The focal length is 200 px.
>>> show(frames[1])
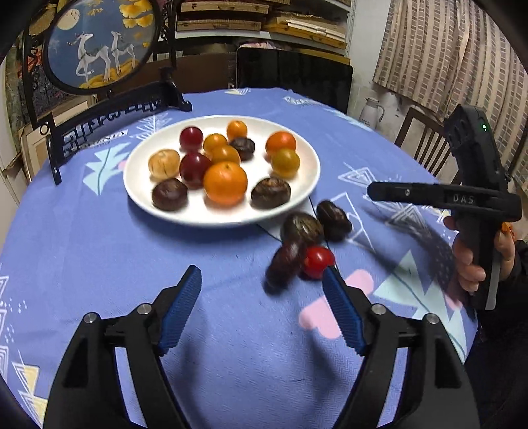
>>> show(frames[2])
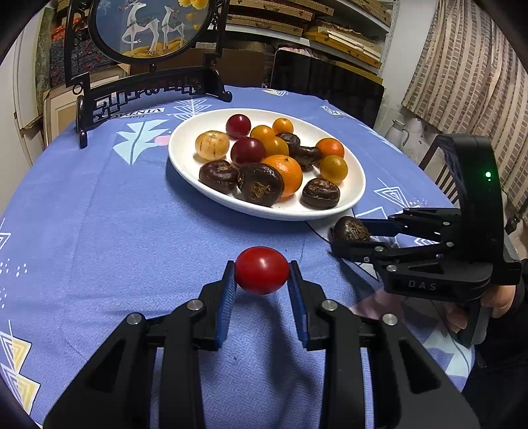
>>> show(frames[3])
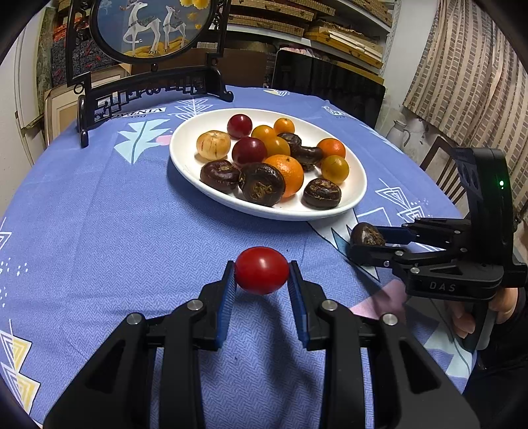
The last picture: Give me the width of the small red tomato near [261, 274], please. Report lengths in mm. Around 30 millimetres across.
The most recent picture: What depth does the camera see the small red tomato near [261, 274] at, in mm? The camera is 105 millimetres from the small red tomato near [261, 274].
